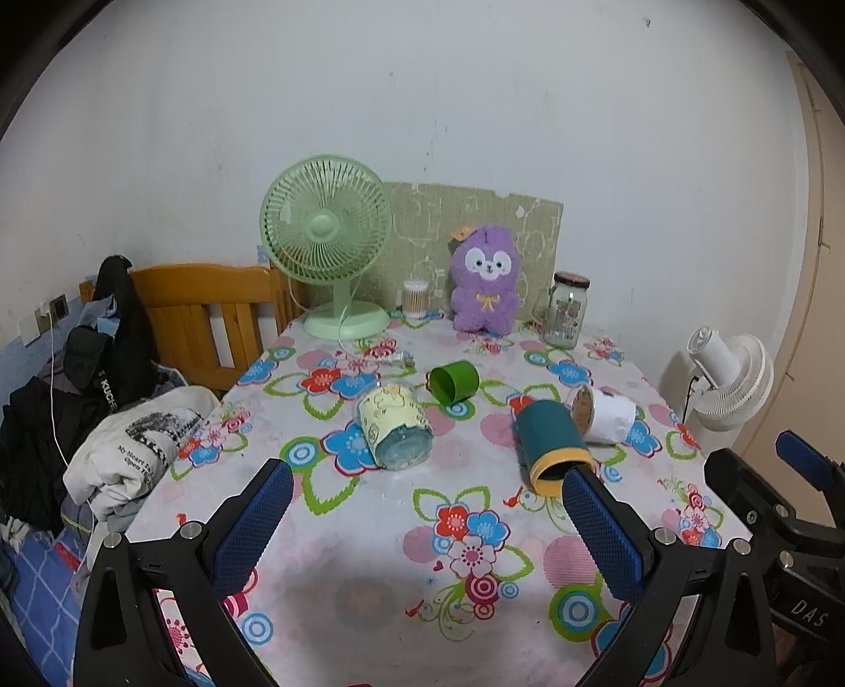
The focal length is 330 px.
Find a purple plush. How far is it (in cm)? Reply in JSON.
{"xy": [485, 263], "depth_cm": 59.6}
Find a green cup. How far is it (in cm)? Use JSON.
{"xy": [453, 382], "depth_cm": 40.2}
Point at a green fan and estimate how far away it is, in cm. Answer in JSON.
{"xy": [327, 215], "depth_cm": 42.9}
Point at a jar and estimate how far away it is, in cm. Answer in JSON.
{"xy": [567, 296], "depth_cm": 55.9}
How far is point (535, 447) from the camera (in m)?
0.305
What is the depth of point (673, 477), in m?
0.306
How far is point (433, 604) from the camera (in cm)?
20.1
